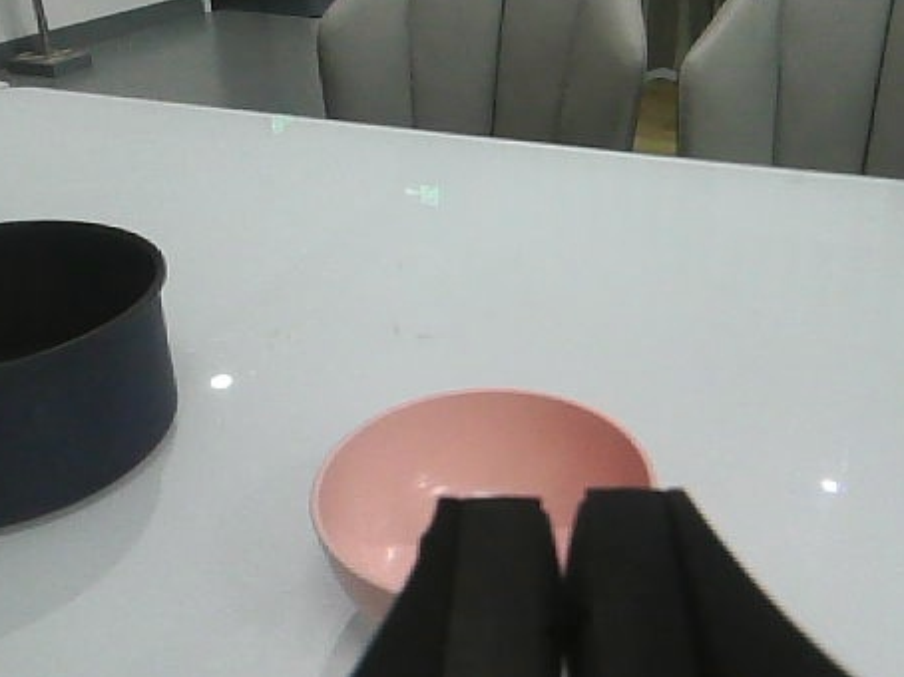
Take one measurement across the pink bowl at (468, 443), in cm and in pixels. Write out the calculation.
Physical size ≈ 13.4 cm
Edges: (320, 534), (626, 433)
Apparent size = √((626 - 320)² + (534 - 433)²) = 322 px
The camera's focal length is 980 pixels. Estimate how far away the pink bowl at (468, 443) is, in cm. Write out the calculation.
Depth = focal length × physical size / apparent size = 980 × 13.4 / 322 = 40.8 cm
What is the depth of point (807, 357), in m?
0.595
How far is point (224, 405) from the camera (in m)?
0.536
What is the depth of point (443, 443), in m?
0.433
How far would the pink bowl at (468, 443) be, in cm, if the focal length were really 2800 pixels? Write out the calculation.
Depth = focal length × physical size / apparent size = 2800 × 13.4 / 322 = 116.5 cm
